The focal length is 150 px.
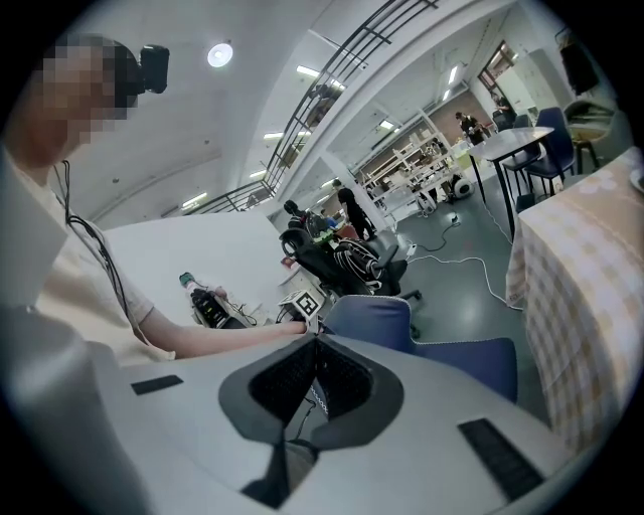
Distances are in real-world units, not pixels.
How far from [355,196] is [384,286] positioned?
285.9 centimetres

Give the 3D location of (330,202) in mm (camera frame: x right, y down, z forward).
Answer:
(471, -2037, 5146)

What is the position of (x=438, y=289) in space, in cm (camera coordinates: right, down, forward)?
(105.0, 25.0, 110.6)

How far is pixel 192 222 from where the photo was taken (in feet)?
6.449

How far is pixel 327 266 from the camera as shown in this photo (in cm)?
84.9

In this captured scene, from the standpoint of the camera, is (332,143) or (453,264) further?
(332,143)

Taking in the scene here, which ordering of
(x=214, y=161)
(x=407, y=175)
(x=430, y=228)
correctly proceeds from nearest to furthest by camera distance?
1. (x=430, y=228)
2. (x=407, y=175)
3. (x=214, y=161)

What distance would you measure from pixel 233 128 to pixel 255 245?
402.0 centimetres

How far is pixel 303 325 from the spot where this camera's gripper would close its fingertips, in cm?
28.2

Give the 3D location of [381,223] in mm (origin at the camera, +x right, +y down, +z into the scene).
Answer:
(1499, -850, 3317)

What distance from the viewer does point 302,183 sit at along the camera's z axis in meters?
4.197

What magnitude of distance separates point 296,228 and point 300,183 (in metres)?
3.848

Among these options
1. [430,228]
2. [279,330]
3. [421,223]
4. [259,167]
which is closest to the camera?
[279,330]

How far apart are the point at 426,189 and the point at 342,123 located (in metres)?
2.101

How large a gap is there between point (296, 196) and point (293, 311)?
5.028m

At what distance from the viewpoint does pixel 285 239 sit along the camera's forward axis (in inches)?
37.04

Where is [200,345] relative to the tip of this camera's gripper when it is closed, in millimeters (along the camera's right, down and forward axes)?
(-232, 122, 136)

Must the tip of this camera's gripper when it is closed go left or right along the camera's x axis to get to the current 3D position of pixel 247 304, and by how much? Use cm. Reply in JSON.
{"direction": "left", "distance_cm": 96.0}

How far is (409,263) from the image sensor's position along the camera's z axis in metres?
1.743

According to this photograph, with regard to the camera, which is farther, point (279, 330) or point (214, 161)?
point (214, 161)

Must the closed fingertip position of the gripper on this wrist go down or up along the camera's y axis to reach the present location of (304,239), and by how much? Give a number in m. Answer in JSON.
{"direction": "up", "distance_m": 0.173}

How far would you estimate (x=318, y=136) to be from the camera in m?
2.767

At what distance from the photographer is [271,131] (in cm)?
398.3

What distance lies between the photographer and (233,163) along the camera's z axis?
453.7cm

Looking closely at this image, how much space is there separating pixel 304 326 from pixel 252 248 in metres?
2.319

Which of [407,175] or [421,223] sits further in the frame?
[407,175]

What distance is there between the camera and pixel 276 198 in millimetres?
4748
